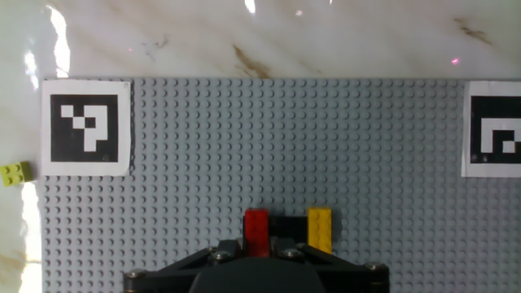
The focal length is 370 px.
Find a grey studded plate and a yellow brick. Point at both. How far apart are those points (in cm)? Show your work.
Grey studded plate: at (243, 139), depth: about 27.6 cm
Yellow brick: at (320, 229), depth: about 26.3 cm
Difference across the image: about 8.5 cm
Depth difference = 27.6 - 26.3 = 1.3 cm
Distance = sqrt(difference across the image^2 + depth difference^2) = sqrt(8.5^2 + 1.3^2) = 8.6 cm
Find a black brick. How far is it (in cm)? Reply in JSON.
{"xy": [286, 224], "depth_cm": 27.1}
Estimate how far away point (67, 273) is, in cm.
27.7
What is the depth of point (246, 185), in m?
0.276
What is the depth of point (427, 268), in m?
0.275
